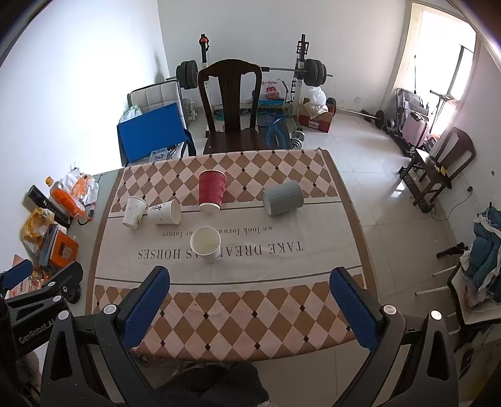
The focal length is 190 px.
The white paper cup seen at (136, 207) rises 66 mm from the work surface.
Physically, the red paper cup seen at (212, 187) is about 130 mm in length.
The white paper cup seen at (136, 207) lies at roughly 540 mm from the camera.
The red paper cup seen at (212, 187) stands 85 mm high.
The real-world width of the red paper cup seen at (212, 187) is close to 76 mm.
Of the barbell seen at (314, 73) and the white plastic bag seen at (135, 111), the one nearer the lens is the white plastic bag.
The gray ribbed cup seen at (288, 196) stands 84 mm high.
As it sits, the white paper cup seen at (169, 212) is 71 mm tall.
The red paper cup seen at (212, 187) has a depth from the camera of 554 mm.
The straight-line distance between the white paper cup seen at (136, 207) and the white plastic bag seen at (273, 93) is 1859 mm.
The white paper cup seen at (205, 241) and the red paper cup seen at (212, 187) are 166 mm apart.
